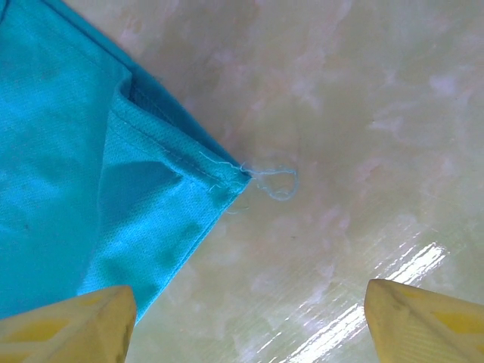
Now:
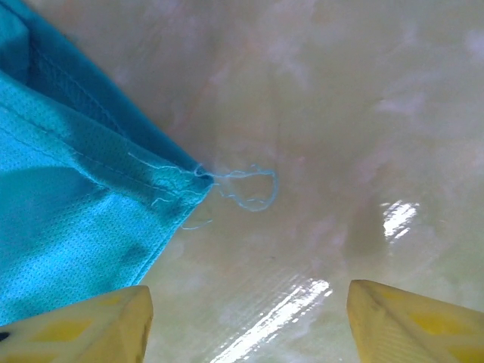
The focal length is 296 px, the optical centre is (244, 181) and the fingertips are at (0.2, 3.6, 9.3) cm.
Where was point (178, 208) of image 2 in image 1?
[226, 195]
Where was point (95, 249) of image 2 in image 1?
[164, 224]
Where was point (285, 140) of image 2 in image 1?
[303, 149]
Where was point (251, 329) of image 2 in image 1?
[274, 296]
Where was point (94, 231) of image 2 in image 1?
[167, 208]
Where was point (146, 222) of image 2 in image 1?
[203, 204]
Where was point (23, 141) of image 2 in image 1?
[131, 143]
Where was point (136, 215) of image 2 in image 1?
[197, 198]
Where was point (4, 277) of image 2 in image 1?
[104, 238]
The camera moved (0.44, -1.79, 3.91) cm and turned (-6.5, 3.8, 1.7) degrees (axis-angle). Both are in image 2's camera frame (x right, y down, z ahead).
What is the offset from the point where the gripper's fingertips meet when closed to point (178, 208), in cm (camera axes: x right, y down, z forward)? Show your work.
In image 1: (226, 195)
Lens distortion: small
With the camera's turn undone = (226, 195) rotated by (6.5, -3.8, -1.7) degrees = (206, 162)
Disparity in y = 162 - 208 = -46 px
Pixels from centre = 162 - 181 = -19 px
Depth = (focal length * move down - pixels from centre * move ahead) / disparity = (296 * (-1.79) - (-19) * 3.91) / (-46) = (-529.84 - (-74.29)) / (-46) = -455.55 / (-46) = 9.9 cm
Right of the camera = (x - centre x) * depth / focal length = (178 - 244) * 9.9 / 296 = -2.2 cm
Down from the camera = (y - centre y) * depth / focal length = (208 - 181) * 9.9 / 296 = 0.9 cm
From the fingertips = (right, down, depth) - fingertips = (-2.2, 0.9, 9.9) - (0.2, 3.6, 9.3) = (-2.4, -2.7, 0.6) cm
Between the fingers? no
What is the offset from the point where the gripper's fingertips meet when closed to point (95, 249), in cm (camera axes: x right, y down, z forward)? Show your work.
In image 1: (164, 224)
Lens distortion: small
With the camera's turn undone = (164, 224) rotated by (6.5, -3.8, -1.7) degrees = (144, 193)
Disparity in y = 193 - 249 = -56 px
Pixels from centre = 193 - 181 = 12 px
Depth = (focal length * move down - pixels from centre * move ahead) / disparity = (296 * (-1.79) - 12 * 3.91) / (-56) = (-529.84 - 46.92) / (-56) = -576.76 / (-56) = 10.3 cm
Right of the camera = (x - centre x) * depth / focal length = (95 - 244) * 10.3 / 296 = -5.2 cm
Down from the camera = (y - centre y) * depth / focal length = (249 - 181) * 10.3 / 296 = 2.4 cm
From the fingertips = (right, down, depth) - fingertips = (-5.2, 2.4, 10.3) - (0.2, 3.6, 9.3) = (-5.4, -1.2, 1.0) cm
Between the fingers? no
